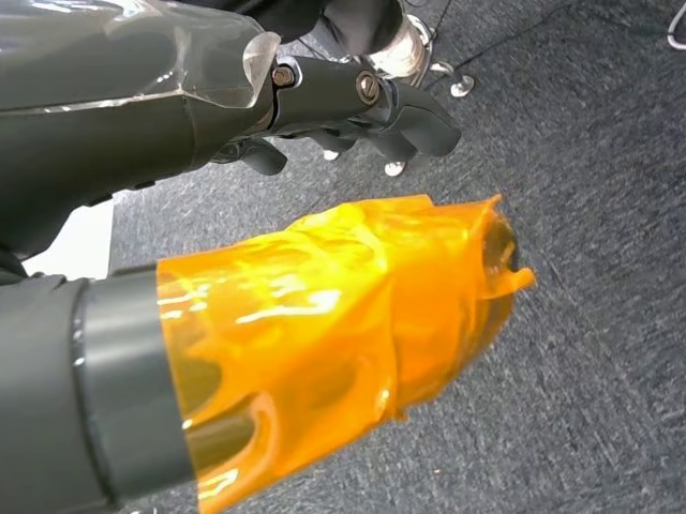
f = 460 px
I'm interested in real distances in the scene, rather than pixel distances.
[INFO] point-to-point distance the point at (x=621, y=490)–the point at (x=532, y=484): 10 centimetres
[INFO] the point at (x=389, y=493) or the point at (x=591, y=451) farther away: the point at (x=389, y=493)
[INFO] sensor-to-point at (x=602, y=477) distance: 56 centimetres
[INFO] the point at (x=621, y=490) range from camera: 54 centimetres
